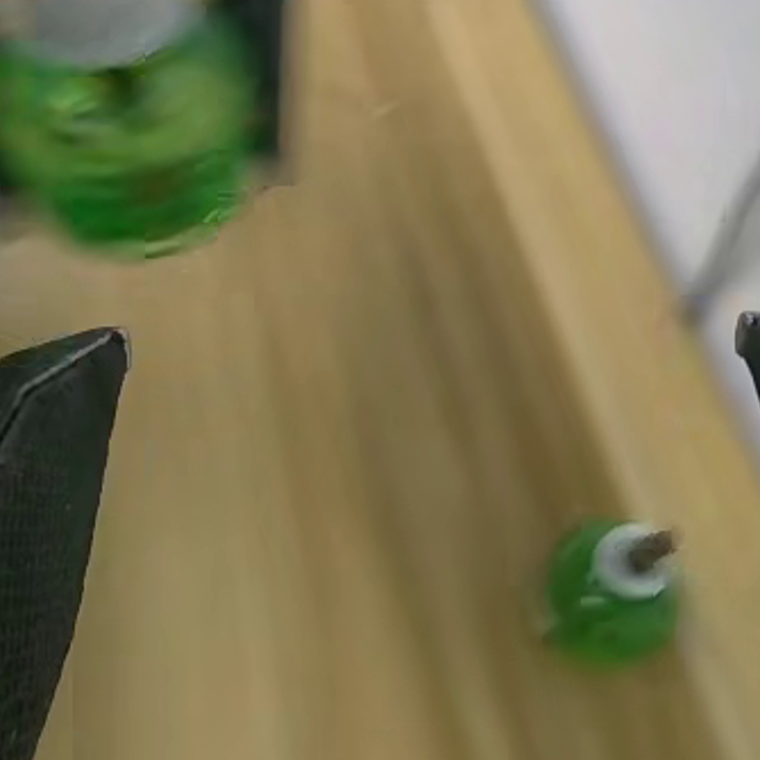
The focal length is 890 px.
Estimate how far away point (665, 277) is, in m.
0.38
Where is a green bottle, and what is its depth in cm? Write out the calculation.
Location: (613, 597)
Edge pixels: (611, 522), (611, 663)
Size in pixels = 663 - 522 = 141 px
Real size: about 4.5 cm
Distance = focal length * real size / size in pixels = 890 * 4.5 / 141 = 28.4 cm
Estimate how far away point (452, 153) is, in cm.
41.9
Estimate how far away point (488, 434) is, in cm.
33.9
